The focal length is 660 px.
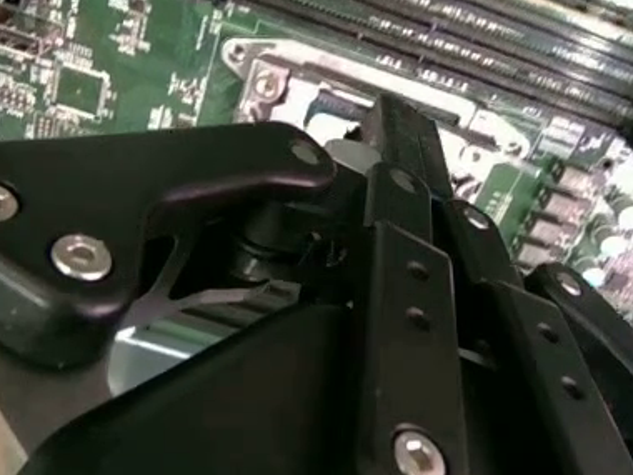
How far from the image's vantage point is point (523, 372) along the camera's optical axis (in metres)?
0.087

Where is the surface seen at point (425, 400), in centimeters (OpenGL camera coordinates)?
(1.2, -1.8, -7.3)

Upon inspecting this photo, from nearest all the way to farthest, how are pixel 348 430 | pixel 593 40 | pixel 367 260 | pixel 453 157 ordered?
pixel 348 430 < pixel 367 260 < pixel 593 40 < pixel 453 157

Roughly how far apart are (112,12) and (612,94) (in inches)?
6.19

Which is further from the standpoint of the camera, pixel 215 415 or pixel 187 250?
pixel 187 250

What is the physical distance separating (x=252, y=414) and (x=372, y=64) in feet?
0.489

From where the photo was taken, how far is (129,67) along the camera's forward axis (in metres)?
0.211

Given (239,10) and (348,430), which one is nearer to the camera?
(348,430)

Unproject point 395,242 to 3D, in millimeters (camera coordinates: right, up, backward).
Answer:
(12, -1, -98)

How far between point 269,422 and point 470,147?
0.156 meters

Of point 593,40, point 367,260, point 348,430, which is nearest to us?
point 348,430

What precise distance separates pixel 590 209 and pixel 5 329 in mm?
200

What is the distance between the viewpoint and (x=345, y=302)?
96 millimetres

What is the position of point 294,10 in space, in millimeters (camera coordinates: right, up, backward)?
(-7, 68, -193)

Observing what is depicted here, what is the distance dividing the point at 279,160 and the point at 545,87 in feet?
0.410

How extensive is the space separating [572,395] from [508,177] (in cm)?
14.3

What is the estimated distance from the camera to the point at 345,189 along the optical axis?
4.70 inches

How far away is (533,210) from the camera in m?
0.225

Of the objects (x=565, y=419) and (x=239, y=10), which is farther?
(x=239, y=10)

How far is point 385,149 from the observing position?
0.137 metres

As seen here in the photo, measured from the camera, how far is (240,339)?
3.24 inches

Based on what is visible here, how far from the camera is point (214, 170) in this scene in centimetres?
10.0

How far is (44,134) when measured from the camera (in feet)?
0.742
